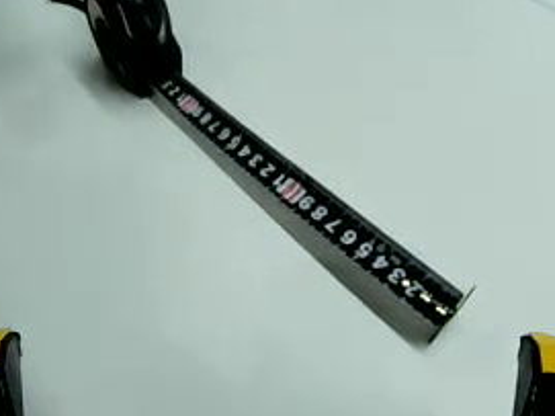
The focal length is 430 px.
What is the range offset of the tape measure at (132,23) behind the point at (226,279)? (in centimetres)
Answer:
4.7
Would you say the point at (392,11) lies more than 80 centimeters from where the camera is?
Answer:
no
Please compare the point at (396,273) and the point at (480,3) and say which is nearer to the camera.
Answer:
point at (396,273)
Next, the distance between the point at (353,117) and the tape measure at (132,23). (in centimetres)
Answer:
15.6
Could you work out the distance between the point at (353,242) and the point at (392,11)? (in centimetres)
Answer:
24.8
